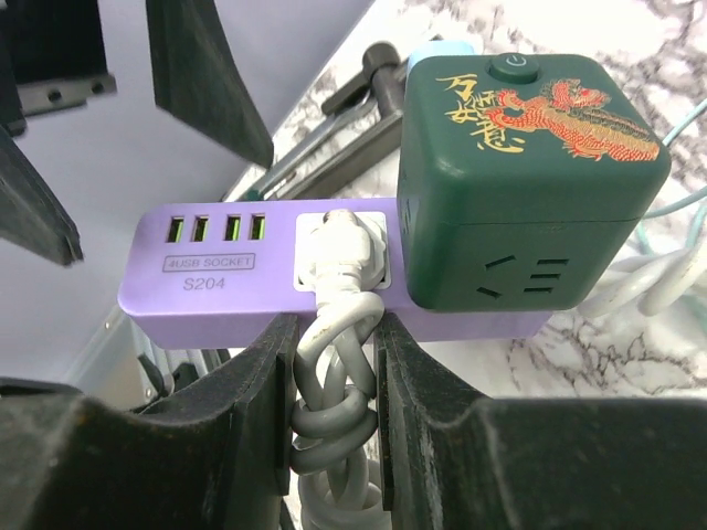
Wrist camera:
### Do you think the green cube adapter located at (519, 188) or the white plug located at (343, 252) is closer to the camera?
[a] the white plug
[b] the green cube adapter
b

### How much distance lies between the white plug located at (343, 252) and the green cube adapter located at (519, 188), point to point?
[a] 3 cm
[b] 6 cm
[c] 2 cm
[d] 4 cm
b

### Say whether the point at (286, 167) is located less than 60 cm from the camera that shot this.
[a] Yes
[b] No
a

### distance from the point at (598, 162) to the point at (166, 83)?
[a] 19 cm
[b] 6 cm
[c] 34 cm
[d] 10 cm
a

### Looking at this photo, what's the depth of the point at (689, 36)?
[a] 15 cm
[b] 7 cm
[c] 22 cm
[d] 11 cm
c

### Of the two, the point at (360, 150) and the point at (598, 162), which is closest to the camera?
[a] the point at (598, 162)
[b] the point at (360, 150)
a

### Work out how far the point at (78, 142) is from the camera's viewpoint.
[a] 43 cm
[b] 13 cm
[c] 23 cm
a

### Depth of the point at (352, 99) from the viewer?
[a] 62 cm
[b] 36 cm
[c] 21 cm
b

